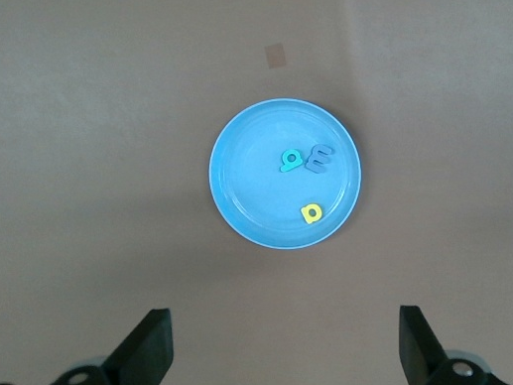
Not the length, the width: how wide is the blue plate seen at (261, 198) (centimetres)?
About 19.7 cm across.
